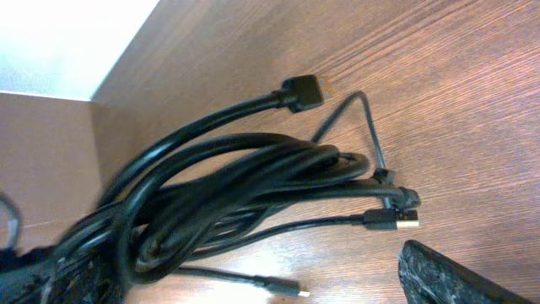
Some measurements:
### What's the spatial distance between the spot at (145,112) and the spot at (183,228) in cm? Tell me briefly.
68.2 centimeters

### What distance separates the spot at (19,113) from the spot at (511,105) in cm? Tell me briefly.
112.6 centimeters or so.

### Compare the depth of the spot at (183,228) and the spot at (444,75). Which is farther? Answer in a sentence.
The spot at (444,75) is further away.

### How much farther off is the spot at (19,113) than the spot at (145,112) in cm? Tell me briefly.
10.7 centimeters.

